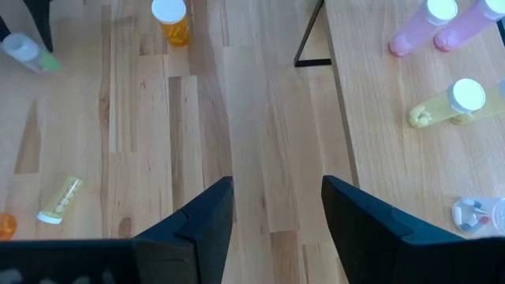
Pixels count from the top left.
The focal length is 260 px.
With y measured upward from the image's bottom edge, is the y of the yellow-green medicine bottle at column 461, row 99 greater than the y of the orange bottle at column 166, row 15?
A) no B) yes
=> A)
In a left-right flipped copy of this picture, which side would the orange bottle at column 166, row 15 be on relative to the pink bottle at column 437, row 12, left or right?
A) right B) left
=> A)
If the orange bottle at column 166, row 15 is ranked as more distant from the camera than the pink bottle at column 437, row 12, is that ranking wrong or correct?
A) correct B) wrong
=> A)
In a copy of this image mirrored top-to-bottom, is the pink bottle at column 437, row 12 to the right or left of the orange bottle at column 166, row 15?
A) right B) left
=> A)
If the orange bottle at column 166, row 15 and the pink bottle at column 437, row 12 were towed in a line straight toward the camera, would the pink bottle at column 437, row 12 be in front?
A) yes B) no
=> A)
